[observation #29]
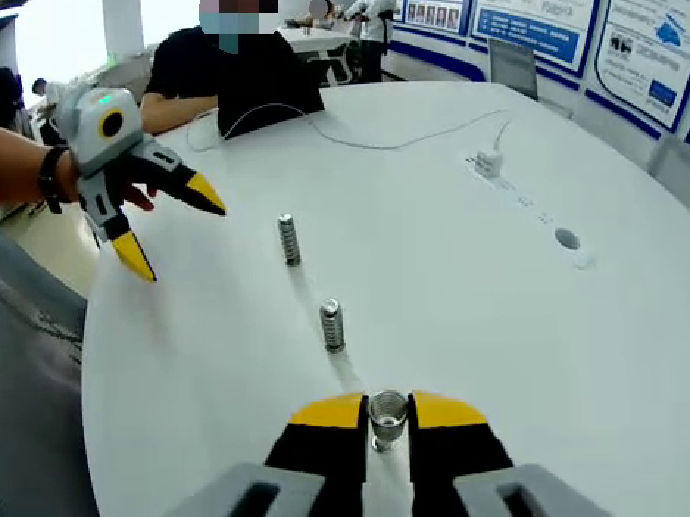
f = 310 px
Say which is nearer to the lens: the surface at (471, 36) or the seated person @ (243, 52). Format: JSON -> {"result": "seated person @ (243, 52)"}
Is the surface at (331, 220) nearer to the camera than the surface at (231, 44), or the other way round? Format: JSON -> {"result": "surface at (331, 220)"}
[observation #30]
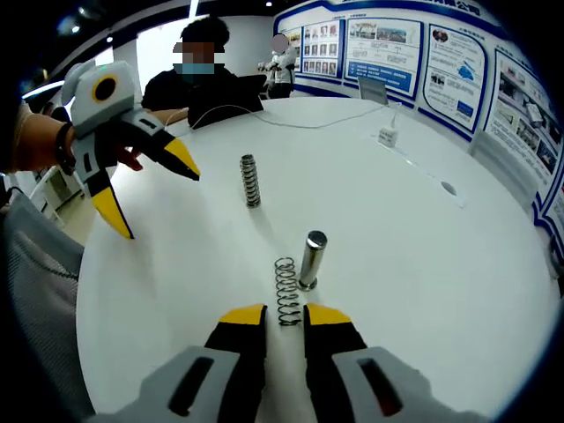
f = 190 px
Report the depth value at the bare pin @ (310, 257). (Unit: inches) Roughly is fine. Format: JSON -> {"result_in": 4}
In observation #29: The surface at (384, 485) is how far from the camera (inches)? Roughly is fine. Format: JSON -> {"result_in": 7}
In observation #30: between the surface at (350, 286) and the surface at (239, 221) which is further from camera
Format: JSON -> {"result": "surface at (239, 221)"}
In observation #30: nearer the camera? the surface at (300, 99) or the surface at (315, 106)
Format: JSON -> {"result": "surface at (315, 106)"}
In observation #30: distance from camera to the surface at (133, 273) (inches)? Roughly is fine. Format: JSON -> {"result_in": 5}
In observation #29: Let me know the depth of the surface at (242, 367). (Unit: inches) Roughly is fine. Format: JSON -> {"result_in": 9}
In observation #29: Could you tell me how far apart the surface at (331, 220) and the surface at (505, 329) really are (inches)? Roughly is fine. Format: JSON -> {"result_in": 9}
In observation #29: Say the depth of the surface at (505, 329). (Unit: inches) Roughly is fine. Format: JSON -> {"result_in": 10}
